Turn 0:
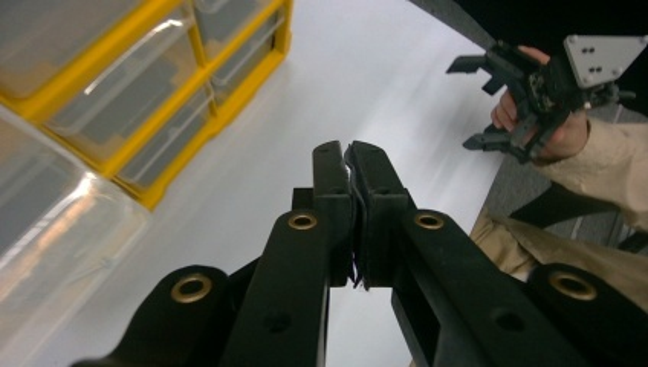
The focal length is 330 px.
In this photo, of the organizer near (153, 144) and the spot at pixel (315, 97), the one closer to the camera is the organizer near (153, 144).
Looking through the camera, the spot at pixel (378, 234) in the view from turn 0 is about 8.6 cm away.
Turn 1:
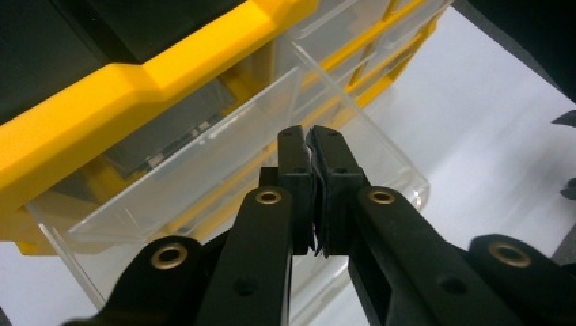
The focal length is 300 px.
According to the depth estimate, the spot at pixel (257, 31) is 12.0 cm from the camera.
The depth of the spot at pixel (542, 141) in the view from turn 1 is 46.2 cm.
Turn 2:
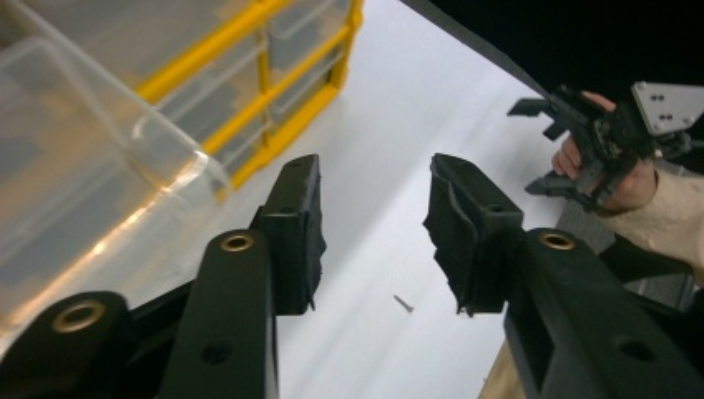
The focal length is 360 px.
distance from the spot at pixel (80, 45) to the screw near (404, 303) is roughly 34.9 cm
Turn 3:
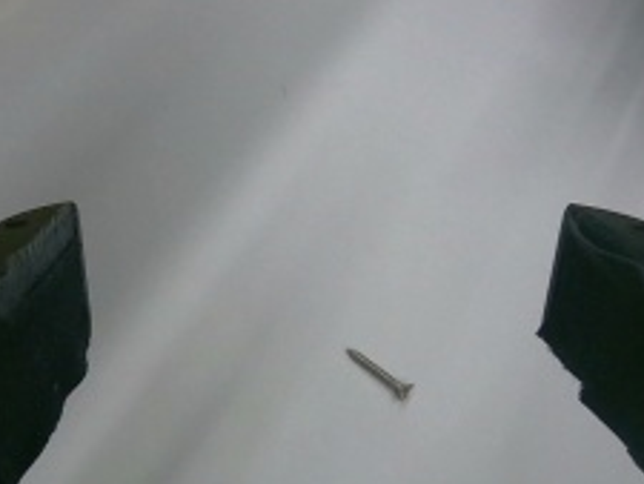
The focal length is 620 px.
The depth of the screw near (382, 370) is 21.0 cm.
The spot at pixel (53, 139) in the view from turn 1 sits 9.3 cm from the camera.
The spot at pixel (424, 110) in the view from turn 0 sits 47.2 cm from the camera.
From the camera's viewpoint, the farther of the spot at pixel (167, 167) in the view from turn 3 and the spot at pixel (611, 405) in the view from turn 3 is the spot at pixel (167, 167) in the view from turn 3.
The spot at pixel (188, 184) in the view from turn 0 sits 38.2 cm from the camera.
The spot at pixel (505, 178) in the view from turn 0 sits 125.2 cm from the camera.
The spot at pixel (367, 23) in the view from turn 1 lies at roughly 22.0 cm from the camera.
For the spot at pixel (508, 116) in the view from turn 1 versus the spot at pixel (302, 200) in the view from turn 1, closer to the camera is the spot at pixel (302, 200) in the view from turn 1.
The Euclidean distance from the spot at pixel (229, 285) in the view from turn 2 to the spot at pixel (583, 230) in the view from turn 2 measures 146.9 cm.
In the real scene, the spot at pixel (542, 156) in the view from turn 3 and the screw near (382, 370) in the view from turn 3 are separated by 12.1 cm, point to point.
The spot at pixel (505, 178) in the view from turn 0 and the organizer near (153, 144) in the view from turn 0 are 127.7 cm apart.
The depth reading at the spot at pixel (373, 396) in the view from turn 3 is 20.8 cm.
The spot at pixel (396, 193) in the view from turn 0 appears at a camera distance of 8.5 cm.
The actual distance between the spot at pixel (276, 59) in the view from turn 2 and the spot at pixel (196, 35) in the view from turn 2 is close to 9.1 cm.
